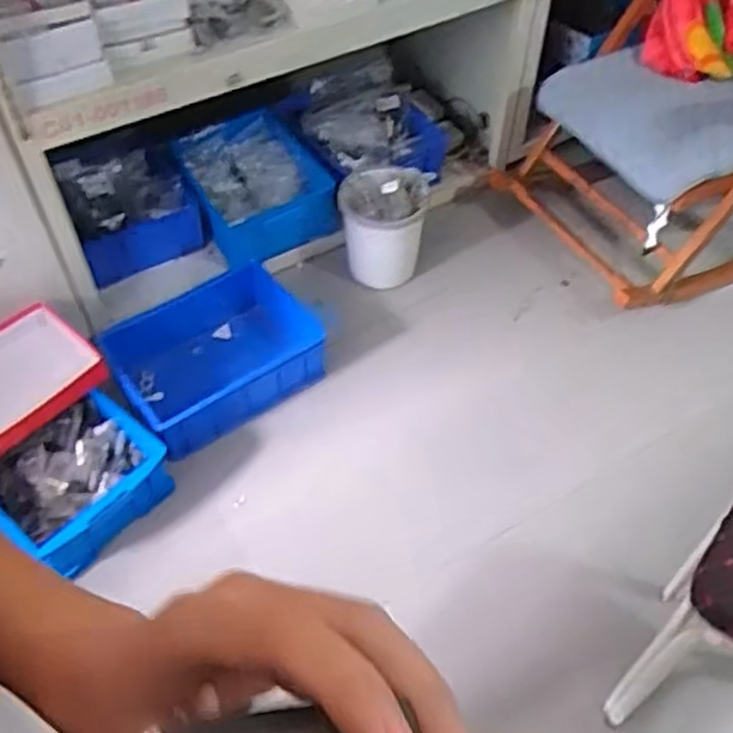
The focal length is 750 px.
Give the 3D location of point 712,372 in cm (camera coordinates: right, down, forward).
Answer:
(72.6, 1.4, 162.7)

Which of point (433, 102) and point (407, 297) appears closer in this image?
point (407, 297)

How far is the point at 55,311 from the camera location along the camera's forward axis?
1582mm

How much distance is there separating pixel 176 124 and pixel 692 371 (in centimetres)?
142.9

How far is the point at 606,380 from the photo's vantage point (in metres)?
1.685

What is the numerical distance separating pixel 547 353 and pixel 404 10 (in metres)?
0.797

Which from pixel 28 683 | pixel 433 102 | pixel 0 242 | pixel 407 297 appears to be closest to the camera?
pixel 28 683

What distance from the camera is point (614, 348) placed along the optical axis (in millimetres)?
1712

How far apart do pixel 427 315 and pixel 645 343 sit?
19.10 inches

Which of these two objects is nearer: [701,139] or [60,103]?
[60,103]

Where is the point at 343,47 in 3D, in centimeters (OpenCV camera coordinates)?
(-4.7, -64.5, 154.4)

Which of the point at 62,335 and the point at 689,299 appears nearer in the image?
the point at 62,335

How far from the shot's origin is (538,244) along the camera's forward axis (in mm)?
1943

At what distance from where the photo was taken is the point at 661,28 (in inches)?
70.03

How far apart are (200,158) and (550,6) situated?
0.915 metres

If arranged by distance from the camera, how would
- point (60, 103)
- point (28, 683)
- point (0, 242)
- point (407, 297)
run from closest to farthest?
point (28, 683)
point (60, 103)
point (0, 242)
point (407, 297)

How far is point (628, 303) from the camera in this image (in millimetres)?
1723

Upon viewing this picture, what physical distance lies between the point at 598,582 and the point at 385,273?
83.7 cm

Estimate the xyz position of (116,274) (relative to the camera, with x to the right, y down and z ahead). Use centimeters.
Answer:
(-59.3, -21.8, 176.9)

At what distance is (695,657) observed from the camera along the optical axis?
1.289 meters

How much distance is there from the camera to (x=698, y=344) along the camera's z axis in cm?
166.9

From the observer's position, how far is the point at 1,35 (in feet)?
4.004

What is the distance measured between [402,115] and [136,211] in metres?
0.759
